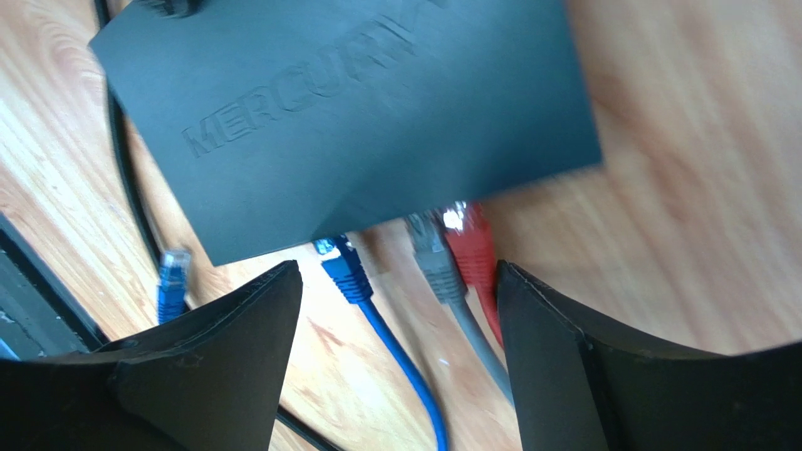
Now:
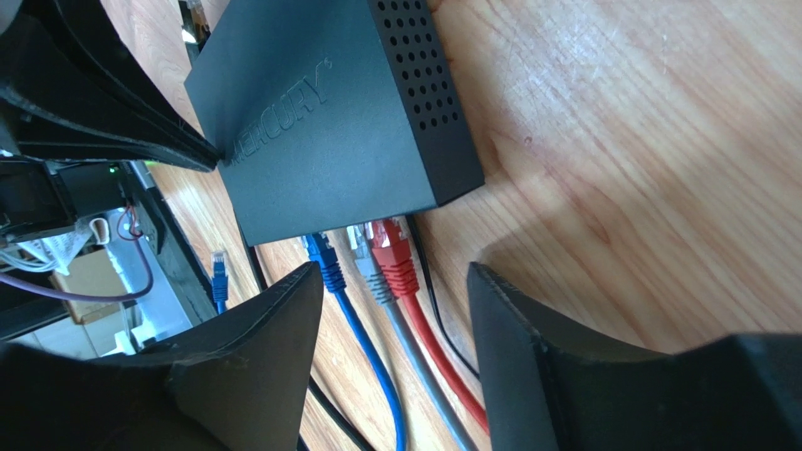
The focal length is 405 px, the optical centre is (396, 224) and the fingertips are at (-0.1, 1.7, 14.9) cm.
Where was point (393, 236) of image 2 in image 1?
[477, 219]
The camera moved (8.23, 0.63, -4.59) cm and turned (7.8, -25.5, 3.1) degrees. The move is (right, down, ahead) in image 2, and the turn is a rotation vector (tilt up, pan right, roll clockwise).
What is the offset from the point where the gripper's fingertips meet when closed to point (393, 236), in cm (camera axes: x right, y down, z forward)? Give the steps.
Same point in image 1: (477, 219)
Lens distortion: small
With the camera's turn undone = (477, 219) rotated by (-7.8, 25.5, -3.1) degrees = (702, 269)
Shift in x = 702 − 393 = 309 px
Pixels from centre = 702 − 396 = 306 px
Depth = (focal length × move right − pixels from centre × move ahead) ÷ shift = (405 × 8.23 − 306 × (-4.59)) ÷ 309 = (3333.15 − (-1404.54)) ÷ 309 = 4737.69 ÷ 309 = 15.3 cm
Right of the camera = (x − centre x) × depth ÷ focal length = (393 − 396) × 15.3 ÷ 405 = -0.1 cm
Down from the camera = (y − centre y) × depth ÷ focal length = (236 − 224) × 15.3 ÷ 405 = 0.5 cm
From the fingertips = (right, down, depth) − fingertips = (-0.1, 0.5, 15.3) − (-0.1, 1.7, 14.9) = (0.0, -1.2, 0.4) cm
Between the fingers? maybe
